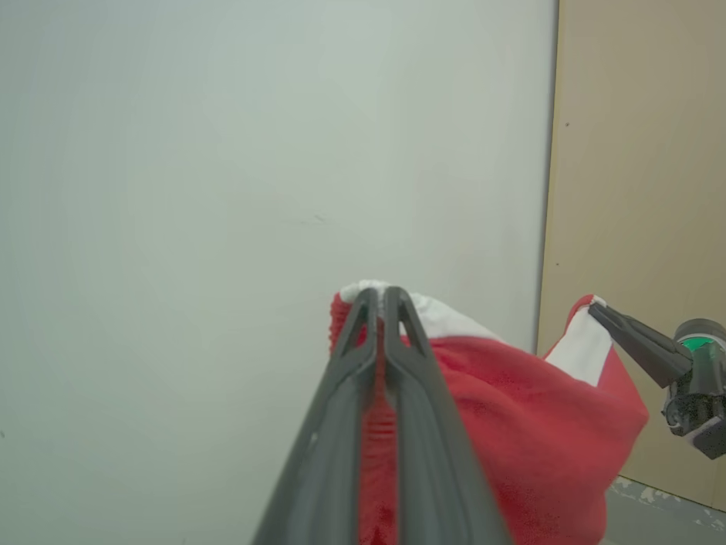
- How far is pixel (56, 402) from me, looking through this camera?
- approx. 0.458 m
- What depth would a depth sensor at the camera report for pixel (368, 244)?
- approx. 0.813 m
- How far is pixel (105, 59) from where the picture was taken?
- approx. 0.470 m
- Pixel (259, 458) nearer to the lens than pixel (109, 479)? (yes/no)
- no
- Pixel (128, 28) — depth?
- approx. 0.483 m
